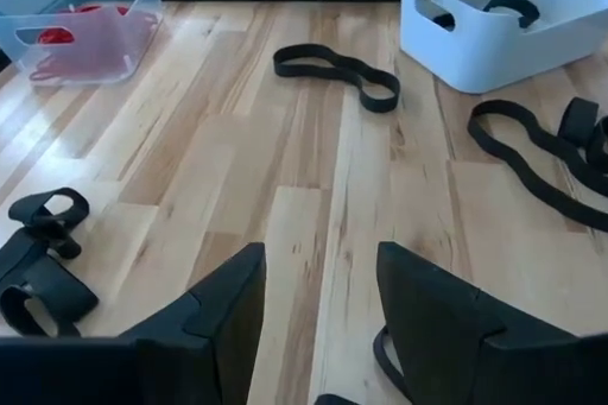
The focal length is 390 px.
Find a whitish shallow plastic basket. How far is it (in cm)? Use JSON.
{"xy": [485, 55], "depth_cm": 33.5}
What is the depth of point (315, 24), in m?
0.48
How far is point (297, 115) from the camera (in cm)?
36.4
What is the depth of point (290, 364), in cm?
21.5
